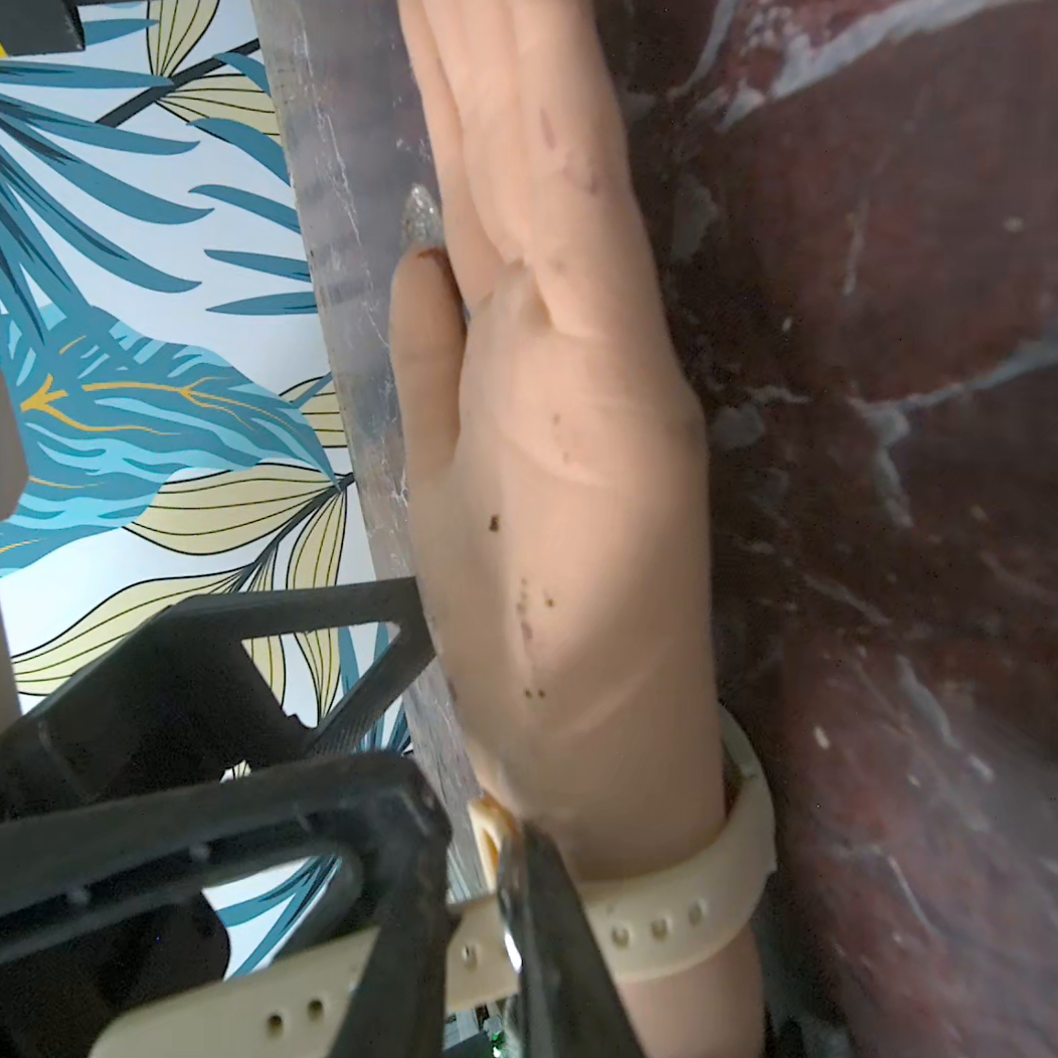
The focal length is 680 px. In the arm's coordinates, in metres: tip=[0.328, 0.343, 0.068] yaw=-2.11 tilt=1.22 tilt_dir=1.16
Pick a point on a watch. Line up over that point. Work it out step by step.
Watch: pixel (674, 919)
Where the gripper would land: (621, 817)
Gap right in the image: about 0.011 m
Gap up in the image: about -0.010 m
Image right, in the arm's axes = (cos(yaw), sin(yaw)) = (cos(-2.11), sin(-2.11)) = (-0.513, -0.858)
Image up, in the arm's axes = (-sin(yaw), cos(yaw)) = (0.858, -0.513)
Move = gap right * image right + gap up * image up = 0.011 * (-0.513, -0.858) + (-0.010) * (0.858, -0.513) = (-0.014, -0.004) m
New position = tip + move = (0.328, 0.343) + (-0.014, -0.004) = (0.314, 0.339) m
Distance to move = sqrt((-0.014)^2 + (-0.004)^2) = 0.015 m
Lined up already (within 0.02 m)? 0.015 < 0.02, so yes
